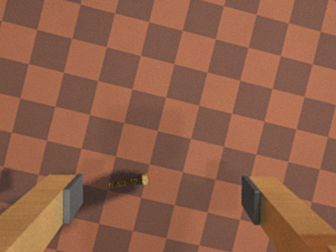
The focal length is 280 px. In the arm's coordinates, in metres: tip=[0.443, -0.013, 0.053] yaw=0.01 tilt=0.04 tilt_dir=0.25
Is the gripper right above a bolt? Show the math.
Bolt: pixel (130, 181)
Spot straight below the gripper: (159, 148)
Error right in the picture: about -0.019 m
Error up in the picture: about -0.021 m
Picture right, in the arm's axes = (cos(yaw), sin(yaw)) = (cos(0.01), sin(0.01)) = (1.000, 0.010)
Picture up, in the arm's axes = (-sin(yaw), cos(yaw)) = (-0.010, 1.000)
Move = error right * picture right + error up * picture up = -0.019 * (1.000, 0.010) + (-0.021) * (-0.010, 1.000) = (-0.019, -0.021) m
Goal = tip + move = (0.443, -0.013) + (-0.019, -0.021) = (0.424, -0.034) m
Length of the move = sqrt((-0.019)^2 + (-0.021)^2) = 0.028 m
Lined up (within 0.02 m)? 0.028 >= 0.02, so no
